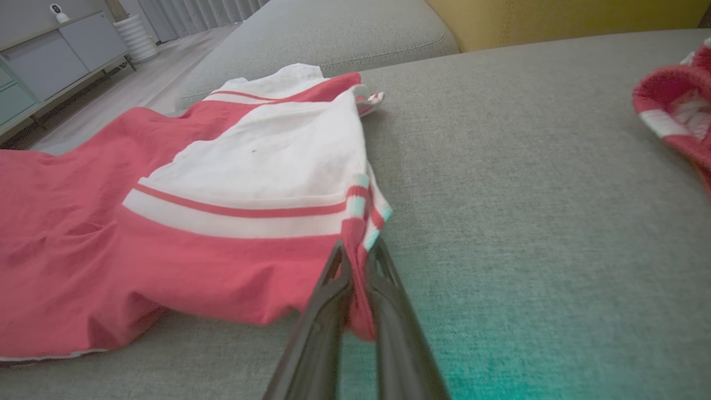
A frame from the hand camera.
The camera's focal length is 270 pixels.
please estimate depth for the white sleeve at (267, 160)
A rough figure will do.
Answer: Estimated at 6 inches.
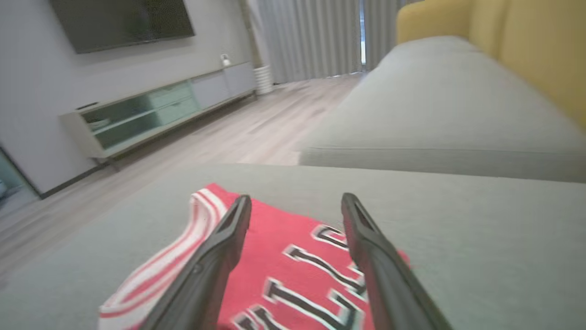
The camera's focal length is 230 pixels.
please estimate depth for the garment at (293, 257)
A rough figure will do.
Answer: Estimated at 6 inches.
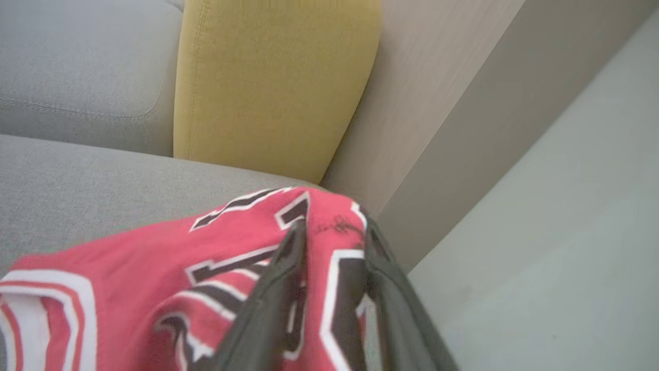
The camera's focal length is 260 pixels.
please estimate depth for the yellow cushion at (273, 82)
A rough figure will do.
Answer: Estimated at 16 inches.
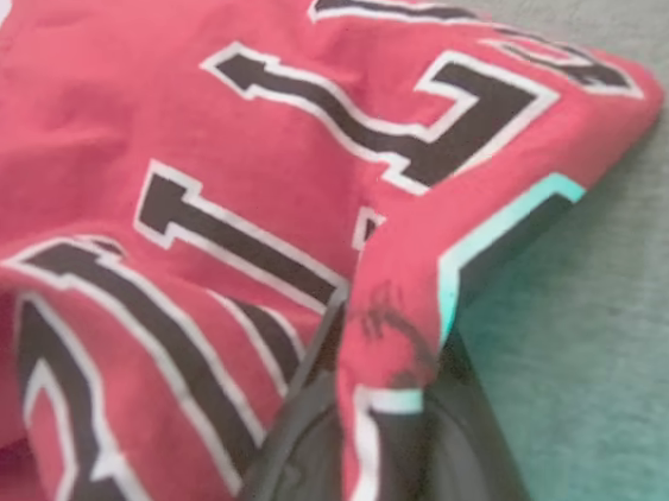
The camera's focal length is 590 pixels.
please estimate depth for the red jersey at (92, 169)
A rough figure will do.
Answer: Estimated at 4 inches.
